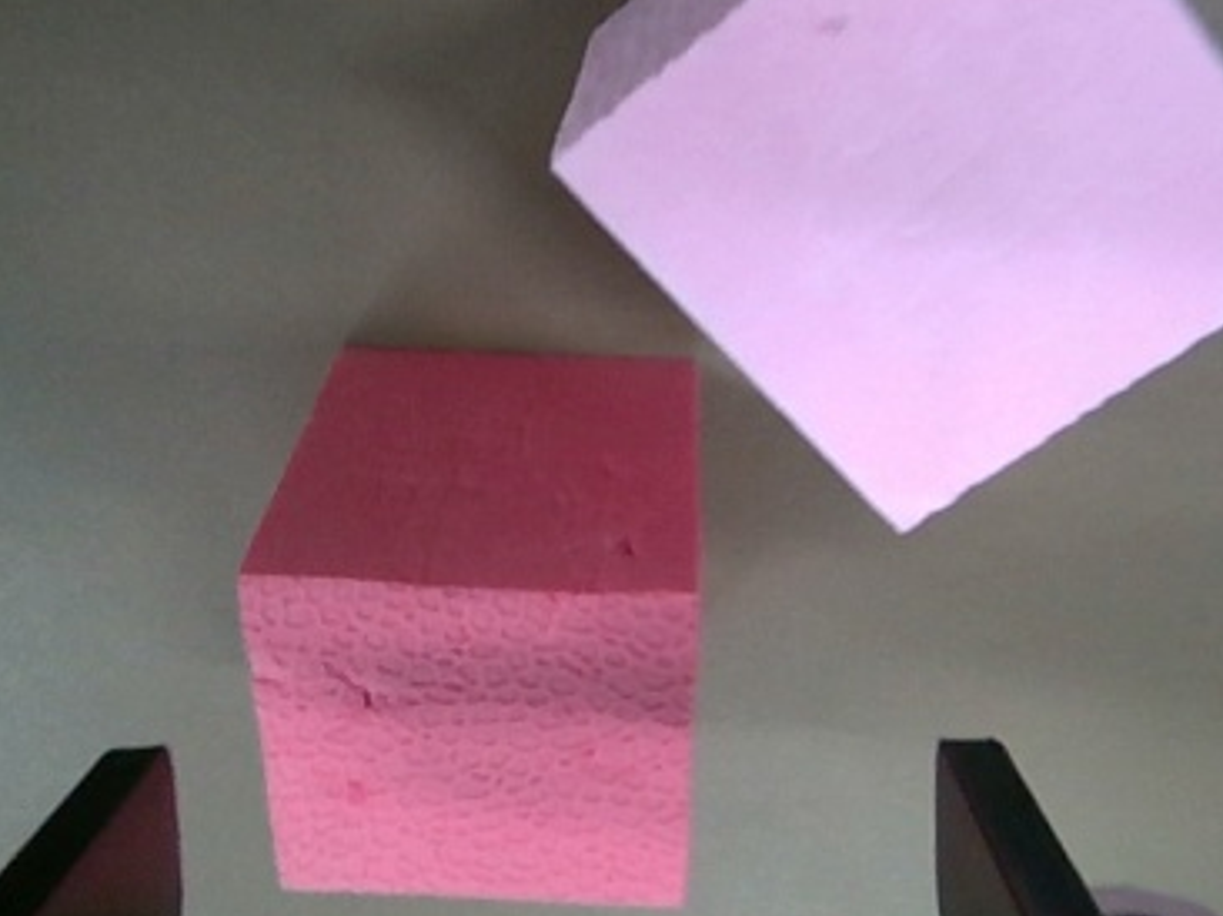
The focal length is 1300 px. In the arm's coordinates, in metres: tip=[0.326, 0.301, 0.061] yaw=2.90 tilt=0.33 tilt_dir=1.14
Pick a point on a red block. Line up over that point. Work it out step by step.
Red block: pixel (476, 630)
Where the gripper would land: (564, 723)
Gap right in the image ≈ -0.010 m
Gap up in the image ≈ 0.016 m
Image right, in the arm's axes = (cos(yaw), sin(yaw)) = (cos(2.90), sin(2.90)) = (-0.971, 0.239)
Image up, in the arm's axes = (-sin(yaw), cos(yaw)) = (-0.239, -0.971)
Move = gap right × image right + gap up × image up = -0.010 × (-0.971, 0.239) + 0.016 × (-0.239, -0.971) = (0.006, -0.018) m
Goal = tip + move = (0.326, 0.301) + (0.006, -0.018) = (0.332, 0.283) m
Distance to move = √(0.006² + (-0.018)²) = 0.019 m
Lined up already (within 0.02 m)? 0.019 < 0.02, so yes
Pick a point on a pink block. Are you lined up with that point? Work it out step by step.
Pink block: pixel (954, 178)
Where the gripper would land: (564, 723)
Gap right in the image ≈ 0.044 m
Gap up in the image ≈ 0.077 m
Image right, in the arm's axes = (cos(yaw), sin(yaw)) = (cos(2.90), sin(2.90)) = (-0.971, 0.239)
Image up, in the arm's axes = (-sin(yaw), cos(yaw)) = (-0.239, -0.971)
Move = gap right × image right + gap up × image up = 0.044 × (-0.971, 0.239) + 0.077 × (-0.239, -0.971) = (-0.061, -0.064) m
Goal = tip + move = (0.326, 0.301) + (-0.061, -0.064) = (0.265, 0.237) m
Distance to move = √((-0.061)² + (-0.064)²) = 0.088 m
Lined up (within 0.02 m)? 0.088 ≥ 0.02, so no
